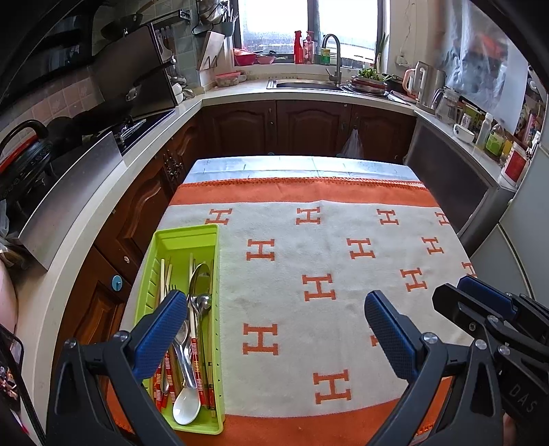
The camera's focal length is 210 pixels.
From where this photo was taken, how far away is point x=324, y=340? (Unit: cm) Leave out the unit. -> 24.8
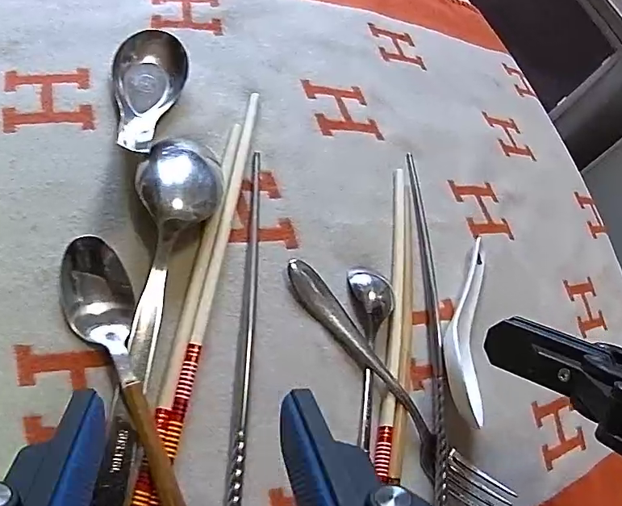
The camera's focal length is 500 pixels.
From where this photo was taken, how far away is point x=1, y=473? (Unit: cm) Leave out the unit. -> 13.8
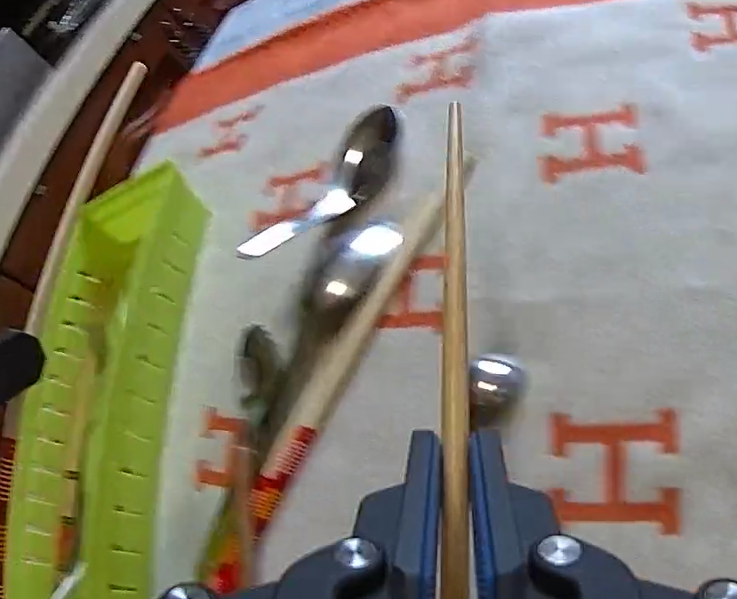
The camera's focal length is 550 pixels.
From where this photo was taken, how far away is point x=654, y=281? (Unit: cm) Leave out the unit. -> 18.6
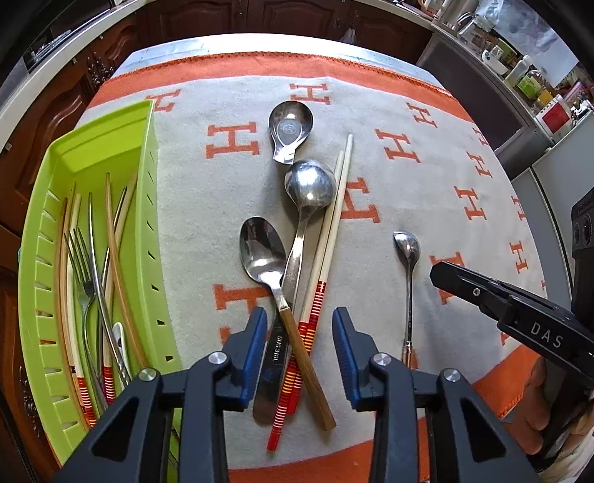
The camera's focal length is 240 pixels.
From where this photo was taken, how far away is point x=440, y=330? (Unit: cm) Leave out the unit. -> 15.9
